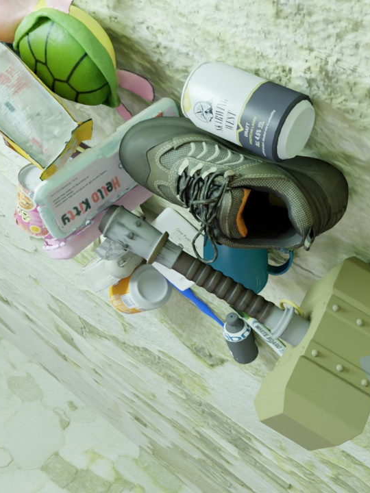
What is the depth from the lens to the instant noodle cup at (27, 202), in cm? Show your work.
Edge pixels: (27, 164), (36, 238)
Actual span across the line of sight ≈ 13.1 cm
Span in pixels = sqrt((36 - 27)^2 + (238 - 164)^2) = 75 px
Focal length ≈ 630 px
Distance from the camera = focal length * actual span / span in pixels = 630 * 13.1 / 75 = 110.0 cm
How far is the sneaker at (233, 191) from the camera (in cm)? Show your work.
Edge pixels: (119, 152), (340, 220)
Actual span across the line of sight ≈ 22.2 cm
Span in pixels = sqrt((340 - 119)^2 + (220 - 152)^2) = 231 px
Distance from the camera = focal length * actual span / span in pixels = 630 * 22.2 / 231 = 60.5 cm
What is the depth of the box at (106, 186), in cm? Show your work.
Edge pixels: (38, 213), (179, 113)
Actual span across the line of sight ≈ 19.8 cm
Span in pixels = sqrt((179 - 38)^2 + (213 - 113)^2) = 173 px
Distance from the camera = focal length * actual span / span in pixels = 630 * 19.8 / 173 = 72.1 cm
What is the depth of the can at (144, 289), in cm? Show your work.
Edge pixels: (117, 310), (164, 276)
Actual span across the line of sight ≈ 10.4 cm
Span in pixels = sqrt((164 - 117)^2 + (310 - 276)^2) = 58 px
Distance from the camera = focal length * actual span / span in pixels = 630 * 10.4 / 58 = 113.0 cm
